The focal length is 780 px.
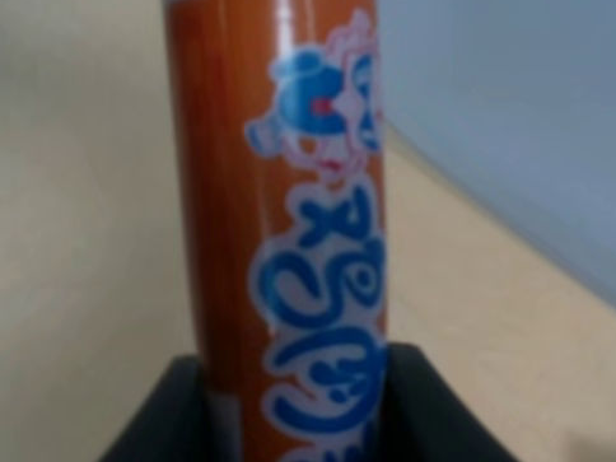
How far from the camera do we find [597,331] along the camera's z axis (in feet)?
1.395

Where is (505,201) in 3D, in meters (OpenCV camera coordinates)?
(0.122, -0.018, 0.478)

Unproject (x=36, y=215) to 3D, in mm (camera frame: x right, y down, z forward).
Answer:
(-147, -8, 429)

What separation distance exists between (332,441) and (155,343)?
0.309 m

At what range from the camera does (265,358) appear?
9.5 centimetres

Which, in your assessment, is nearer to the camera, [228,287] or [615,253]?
[228,287]

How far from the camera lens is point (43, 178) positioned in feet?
1.458

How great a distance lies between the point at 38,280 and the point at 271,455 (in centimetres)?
33.6

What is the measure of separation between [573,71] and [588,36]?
2.3 cm

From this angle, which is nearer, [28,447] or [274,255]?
[274,255]

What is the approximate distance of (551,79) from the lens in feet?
1.342

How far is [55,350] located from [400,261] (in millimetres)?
186

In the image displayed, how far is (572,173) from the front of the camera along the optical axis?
17.25 inches

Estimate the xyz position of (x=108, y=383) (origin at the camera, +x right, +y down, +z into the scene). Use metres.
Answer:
(-0.095, 0.073, 0.380)

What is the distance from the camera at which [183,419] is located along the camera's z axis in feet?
0.312

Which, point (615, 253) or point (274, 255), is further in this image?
point (615, 253)

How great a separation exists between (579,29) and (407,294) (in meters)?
0.161

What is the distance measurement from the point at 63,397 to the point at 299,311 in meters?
0.309

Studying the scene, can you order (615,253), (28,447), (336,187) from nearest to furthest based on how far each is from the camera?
(336,187) → (28,447) → (615,253)

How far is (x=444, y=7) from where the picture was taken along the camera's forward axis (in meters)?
0.428

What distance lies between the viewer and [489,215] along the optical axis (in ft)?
1.528

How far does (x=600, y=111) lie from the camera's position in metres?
0.402

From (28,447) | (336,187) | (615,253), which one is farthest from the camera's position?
(615,253)
